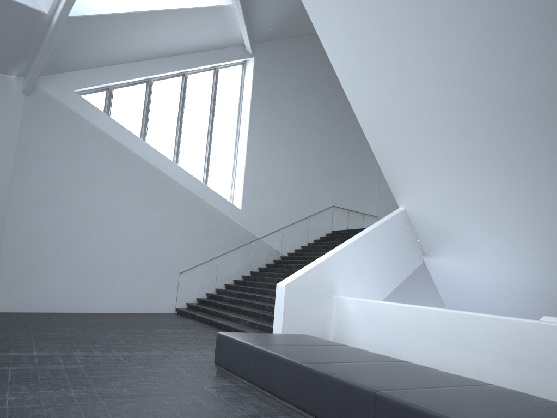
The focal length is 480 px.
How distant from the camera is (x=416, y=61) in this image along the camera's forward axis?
30.6ft

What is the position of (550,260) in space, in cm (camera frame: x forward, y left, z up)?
(1074, -605, -114)

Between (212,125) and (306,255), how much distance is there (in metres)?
5.87

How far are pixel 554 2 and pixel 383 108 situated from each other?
5.08 metres

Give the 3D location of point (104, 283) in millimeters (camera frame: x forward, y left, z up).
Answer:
(13866, 4989, -2142)

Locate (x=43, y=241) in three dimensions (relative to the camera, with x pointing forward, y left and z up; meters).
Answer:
(12.76, 6.21, -0.86)

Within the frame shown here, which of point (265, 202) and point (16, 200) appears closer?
point (16, 200)

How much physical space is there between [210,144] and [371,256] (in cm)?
766

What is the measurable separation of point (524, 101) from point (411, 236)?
23.7ft

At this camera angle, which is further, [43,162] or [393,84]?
[43,162]

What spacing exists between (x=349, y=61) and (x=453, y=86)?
2.77m

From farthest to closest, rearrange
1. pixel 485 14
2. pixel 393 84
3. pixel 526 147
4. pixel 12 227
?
1. pixel 12 227
2. pixel 393 84
3. pixel 526 147
4. pixel 485 14

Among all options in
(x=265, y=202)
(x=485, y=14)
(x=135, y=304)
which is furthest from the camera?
(x=265, y=202)

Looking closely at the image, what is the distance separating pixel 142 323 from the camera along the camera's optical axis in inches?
468

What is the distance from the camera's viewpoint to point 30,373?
595cm

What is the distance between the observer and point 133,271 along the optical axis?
1449 cm

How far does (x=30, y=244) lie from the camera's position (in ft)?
41.1

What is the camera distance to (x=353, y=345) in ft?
33.3

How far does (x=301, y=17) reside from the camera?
741 inches

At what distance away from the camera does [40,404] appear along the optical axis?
4738mm

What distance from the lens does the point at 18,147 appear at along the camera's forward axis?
12.4 metres

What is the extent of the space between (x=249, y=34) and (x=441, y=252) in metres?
9.89
